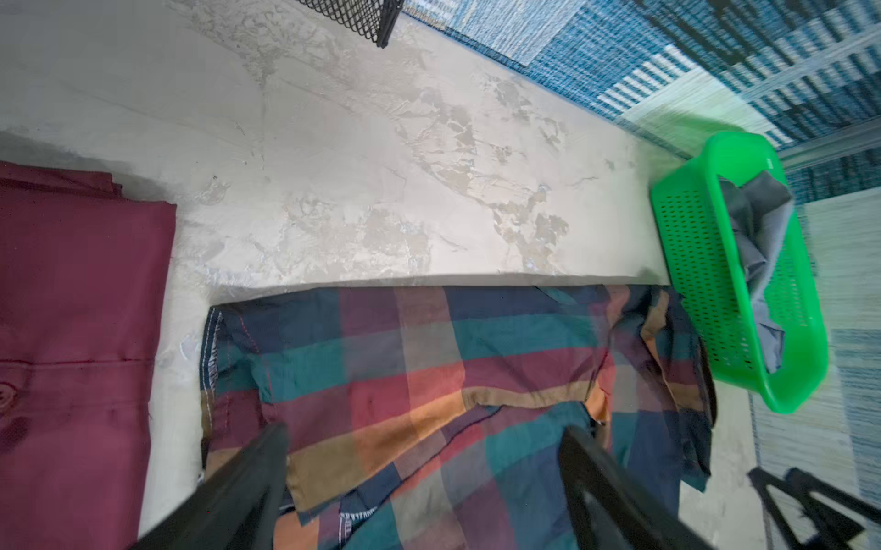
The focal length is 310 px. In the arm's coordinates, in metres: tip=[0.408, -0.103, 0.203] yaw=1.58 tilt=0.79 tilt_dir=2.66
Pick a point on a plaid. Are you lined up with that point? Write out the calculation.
Plaid: pixel (368, 365)
Going straight down, the gripper lands at: (324, 378)
Offset right in the image ≈ 0.035 m
Offset up in the image ≈ 0.009 m
Image right, in the arm's axes = (cos(yaw), sin(yaw)) = (cos(1.58), sin(1.58)) = (-0.009, 1.000)
Image up, in the arm's axes = (-sin(yaw), cos(yaw)) = (-1.000, -0.009)
Move = offset right × image right + offset up × image up = 0.035 × (-0.009, 1.000) + 0.009 × (-1.000, -0.009) = (-0.009, 0.035) m
New position = tip + move = (0.408, -0.103) + (-0.009, 0.035) = (0.399, -0.068) m
Length of the move = √((-0.009)² + 0.035²) = 0.036 m
Lined up (within 0.02 m)? 0.036 ≥ 0.02, so no
